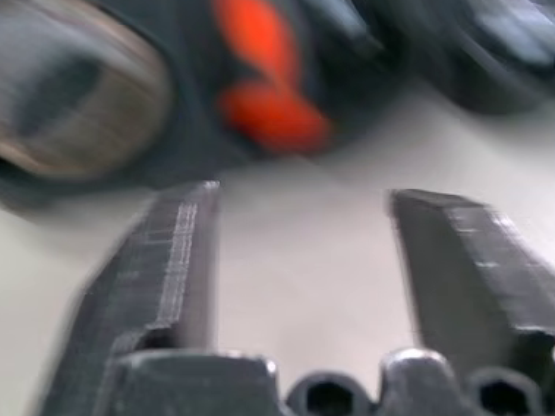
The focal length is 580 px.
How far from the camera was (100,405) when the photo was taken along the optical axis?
0.062 metres

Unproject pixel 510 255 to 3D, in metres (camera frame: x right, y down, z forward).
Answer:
(0.030, 0.006, 0.074)

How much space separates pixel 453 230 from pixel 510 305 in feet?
0.051

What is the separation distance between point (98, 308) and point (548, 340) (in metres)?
0.051

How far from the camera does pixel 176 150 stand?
0.503 feet

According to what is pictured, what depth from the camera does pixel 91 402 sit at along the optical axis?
0.063 meters

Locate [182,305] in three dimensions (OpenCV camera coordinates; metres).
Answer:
(-0.011, 0.011, 0.065)

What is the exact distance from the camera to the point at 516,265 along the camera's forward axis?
73mm

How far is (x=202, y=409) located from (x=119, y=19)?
4.47 inches

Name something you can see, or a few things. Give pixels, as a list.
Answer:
- tape roll [53,93]

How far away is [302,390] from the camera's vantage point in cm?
6.2

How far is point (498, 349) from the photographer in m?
0.067

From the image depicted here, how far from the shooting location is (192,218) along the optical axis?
80 mm

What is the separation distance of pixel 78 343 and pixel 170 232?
20 mm

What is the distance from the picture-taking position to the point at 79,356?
0.064 meters
